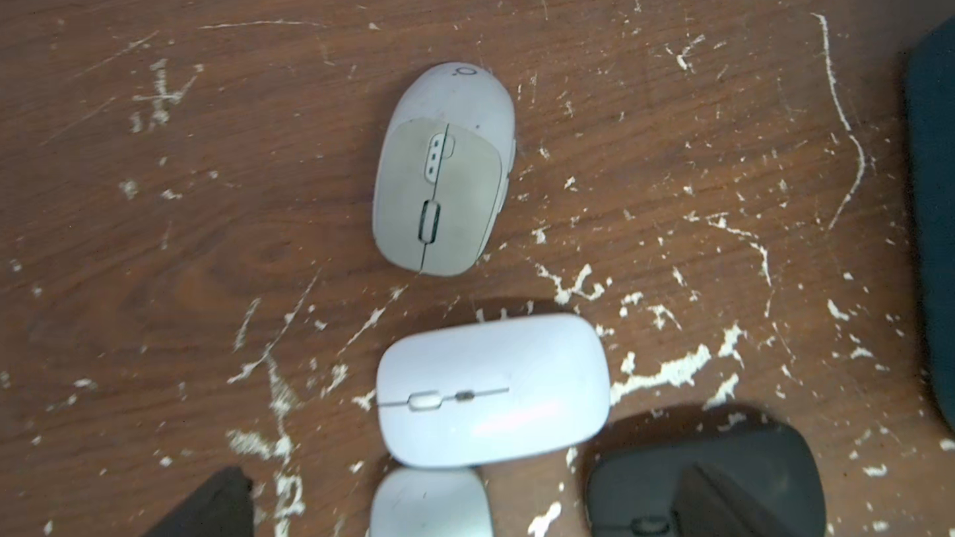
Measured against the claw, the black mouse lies right.
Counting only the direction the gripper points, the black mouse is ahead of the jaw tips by 7.2 centimeters.
